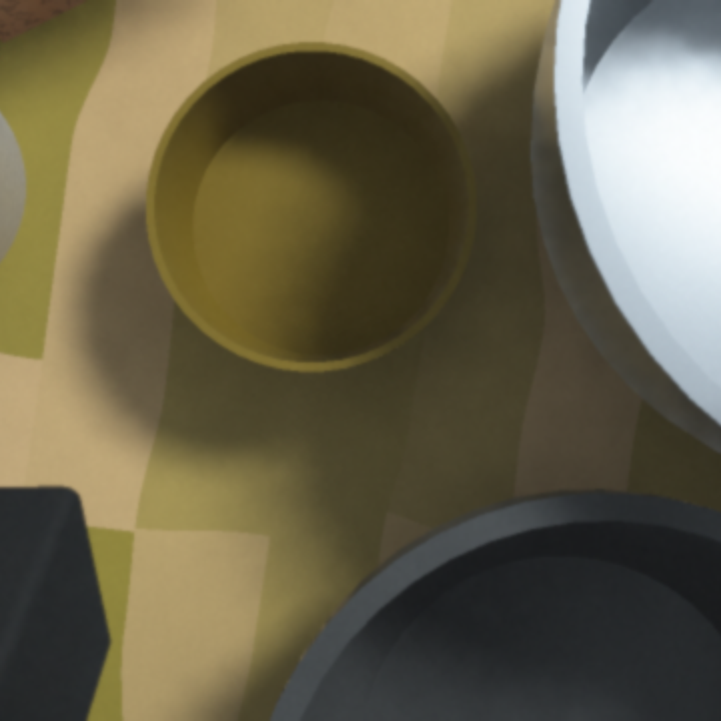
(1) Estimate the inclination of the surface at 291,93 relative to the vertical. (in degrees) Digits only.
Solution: 10
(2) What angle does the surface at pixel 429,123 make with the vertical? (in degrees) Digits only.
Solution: 5
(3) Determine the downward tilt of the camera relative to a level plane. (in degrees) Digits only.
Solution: 87
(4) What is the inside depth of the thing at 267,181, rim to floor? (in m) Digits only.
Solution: 0.024
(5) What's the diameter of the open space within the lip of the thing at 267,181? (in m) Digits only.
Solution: 0.056
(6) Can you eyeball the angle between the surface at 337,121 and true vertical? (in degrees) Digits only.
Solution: 90
